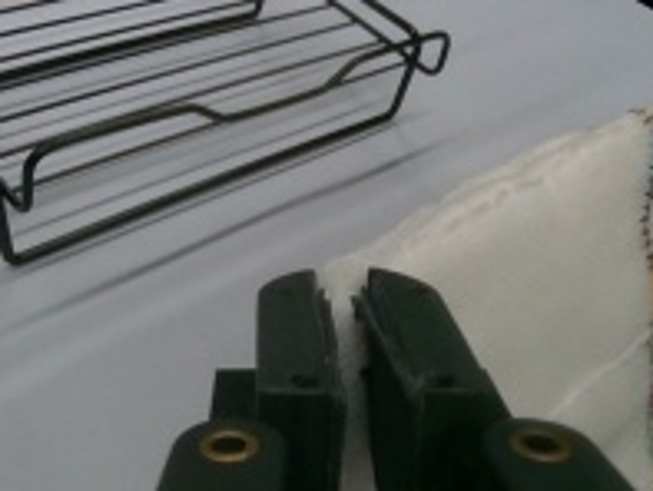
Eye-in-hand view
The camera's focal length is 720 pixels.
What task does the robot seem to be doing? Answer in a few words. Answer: Probably handling a cloth
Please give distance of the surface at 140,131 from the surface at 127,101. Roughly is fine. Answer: 2 cm
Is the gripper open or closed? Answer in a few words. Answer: Nearly closed, with a narrow gap
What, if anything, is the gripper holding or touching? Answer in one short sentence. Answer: The jaws are at the edge of a white cloth, but it isn't clear whether they are gripping it.
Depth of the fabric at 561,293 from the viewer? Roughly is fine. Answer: 14 cm
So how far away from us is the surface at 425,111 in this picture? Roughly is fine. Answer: 37 cm
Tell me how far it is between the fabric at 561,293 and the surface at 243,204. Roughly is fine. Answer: 17 cm
